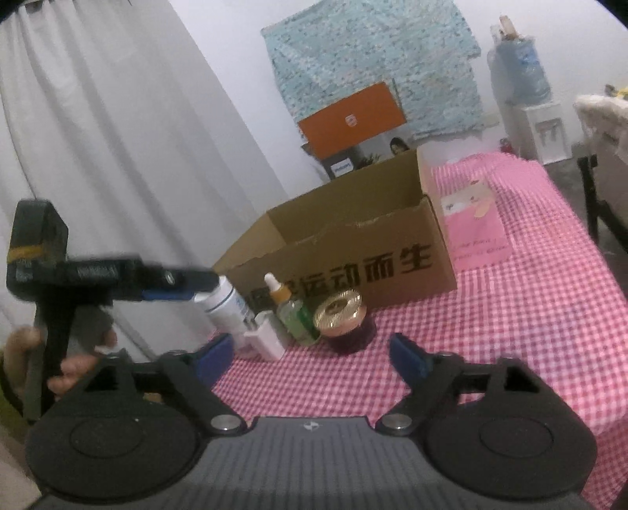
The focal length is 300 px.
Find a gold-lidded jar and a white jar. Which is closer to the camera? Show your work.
Gold-lidded jar: pixel (345, 318), depth ≈ 28.2 cm
White jar: pixel (227, 309), depth ≈ 35.0 cm
Comparison: 28.2 < 35.0
Closer to the camera: gold-lidded jar
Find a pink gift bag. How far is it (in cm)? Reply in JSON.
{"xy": [475, 227], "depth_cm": 35.9}
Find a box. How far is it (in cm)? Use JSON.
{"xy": [353, 270], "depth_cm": 31.2}
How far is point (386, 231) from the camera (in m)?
0.27
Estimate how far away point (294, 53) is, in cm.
155.9
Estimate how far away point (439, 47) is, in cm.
125.7
